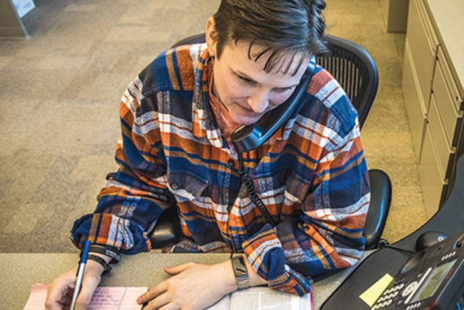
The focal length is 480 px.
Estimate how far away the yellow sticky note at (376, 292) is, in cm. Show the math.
Edge pixels: (363, 302), (390, 275)
Physical span ≈ 7.0 cm
Span in the image = √((390 − 363)² + (302 − 275)²) = 38 px
Distance = focal length × physical span / span in the image = 480 × 7.0 / 38 = 88.4 cm
